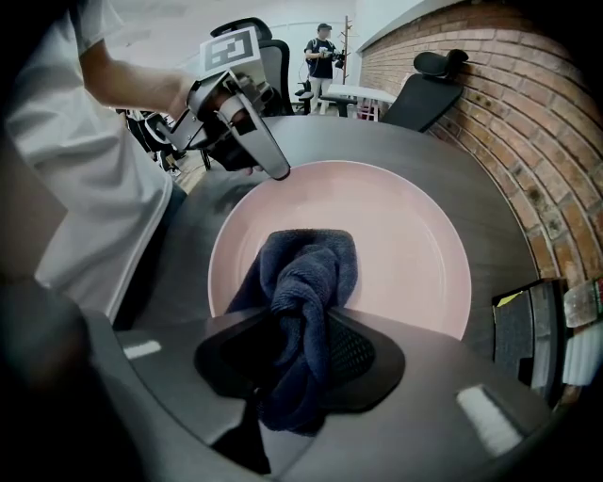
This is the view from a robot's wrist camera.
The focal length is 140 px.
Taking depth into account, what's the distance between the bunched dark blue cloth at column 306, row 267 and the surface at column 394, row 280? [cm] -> Around 9.4 centimetres.
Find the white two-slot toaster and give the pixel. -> No white two-slot toaster in view, so I can't say.
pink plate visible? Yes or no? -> yes
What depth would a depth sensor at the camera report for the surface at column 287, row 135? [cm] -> That's 31.2 centimetres.
